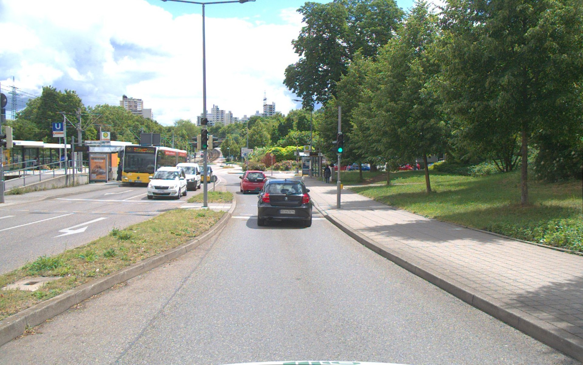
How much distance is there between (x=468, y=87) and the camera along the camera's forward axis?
15.7 m

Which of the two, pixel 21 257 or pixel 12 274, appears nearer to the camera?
pixel 12 274

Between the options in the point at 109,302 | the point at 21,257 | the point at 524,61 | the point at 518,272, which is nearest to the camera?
the point at 109,302

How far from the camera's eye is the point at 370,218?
646 inches

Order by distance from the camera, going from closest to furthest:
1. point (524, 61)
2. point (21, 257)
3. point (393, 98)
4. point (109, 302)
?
point (109, 302) < point (21, 257) < point (524, 61) < point (393, 98)

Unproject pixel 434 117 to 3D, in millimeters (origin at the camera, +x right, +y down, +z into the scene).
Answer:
(6298, -2703, 22381)

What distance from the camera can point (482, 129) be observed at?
1522 centimetres

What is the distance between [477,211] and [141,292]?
12163 mm

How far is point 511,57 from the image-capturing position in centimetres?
1404

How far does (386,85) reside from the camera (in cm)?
2341

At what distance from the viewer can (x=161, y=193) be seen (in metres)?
24.9

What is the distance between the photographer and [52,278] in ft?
22.5

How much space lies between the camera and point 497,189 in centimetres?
2140

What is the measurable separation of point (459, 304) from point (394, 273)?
1.99m

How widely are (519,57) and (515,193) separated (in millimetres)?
6894

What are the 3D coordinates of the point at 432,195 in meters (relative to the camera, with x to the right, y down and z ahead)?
(6.46, 0.70, 23.16)

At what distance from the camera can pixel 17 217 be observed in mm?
16573

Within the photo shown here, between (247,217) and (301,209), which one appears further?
(247,217)

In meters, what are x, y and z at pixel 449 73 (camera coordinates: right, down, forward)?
(4.51, -2.97, 14.45)

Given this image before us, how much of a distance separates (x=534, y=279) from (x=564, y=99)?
7779mm

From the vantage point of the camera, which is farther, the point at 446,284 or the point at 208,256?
the point at 208,256

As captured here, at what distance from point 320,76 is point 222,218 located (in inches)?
1465

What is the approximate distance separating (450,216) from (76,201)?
57.2 feet
